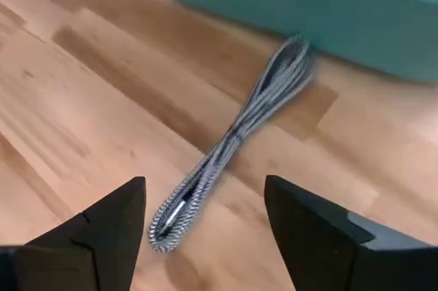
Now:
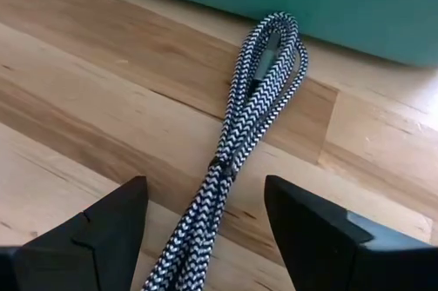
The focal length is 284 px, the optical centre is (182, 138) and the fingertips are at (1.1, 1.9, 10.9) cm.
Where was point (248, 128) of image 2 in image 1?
[257, 110]
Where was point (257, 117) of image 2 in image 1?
[265, 104]
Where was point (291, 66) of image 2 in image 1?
[299, 73]
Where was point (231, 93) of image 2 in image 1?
[253, 87]
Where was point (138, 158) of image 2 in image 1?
[192, 122]
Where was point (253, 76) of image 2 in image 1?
[271, 77]
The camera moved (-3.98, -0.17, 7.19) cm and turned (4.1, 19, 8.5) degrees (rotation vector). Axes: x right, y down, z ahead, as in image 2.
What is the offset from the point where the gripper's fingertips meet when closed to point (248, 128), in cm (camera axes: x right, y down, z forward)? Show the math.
Match in image 1: (257, 110)
Lens distortion: small
Without the rotation = (257, 110) rotated by (-4.1, -19, -8.5) degrees = (158, 128)
Shift in x = 158 - 248 = -90 px
Pixels from centre = 158 - 182 = -24 px
Depth = (focal length * move right - pixels from centre * move ahead) / shift = (284 * (-3.98) - (-24) * 7.19) / (-90) = (-1130.32 - (-172.56)) / (-90) = -957.76 / (-90) = 10.6 cm
Right of the camera = (x - centre x) * depth / focal length = (248 - 182) * 10.6 / 284 = 2.5 cm
Down from the camera = (y - centre y) * depth / focal length = (128 - 138) * 10.6 / 284 = -0.4 cm
Offset = (right, down, depth) - fingertips = (2.5, -0.4, 10.6) - (1.1, 1.9, 10.9) = (1.4, -2.3, -0.3) cm
Between the fingers? no
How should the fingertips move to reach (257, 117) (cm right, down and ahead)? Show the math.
Match in image 1: (265, 104)
Lens distortion: small
Without the rotation = (265, 104) rotated by (-4.1, -19, -8.5) degrees = (164, 121)
Shift in x = 164 - 257 = -93 px
Pixels from centre = 164 - 182 = -18 px
Depth = (focal length * move right - pixels from centre * move ahead) / shift = (284 * (-3.98) - (-18) * 7.19) / (-93) = (-1130.32 - (-129.42)) / (-93) = -1000.9 / (-93) = 10.8 cm
Right of the camera = (x - centre x) * depth / focal length = (257 - 182) * 10.8 / 284 = 2.9 cm
Down from the camera = (y - centre y) * depth / focal length = (117 - 138) * 10.8 / 284 = -0.8 cm
Offset = (right, down, depth) - fingertips = (2.9, -0.8, 10.8) - (1.1, 1.9, 10.9) = (1.8, -2.7, -0.1) cm
Between the fingers? no
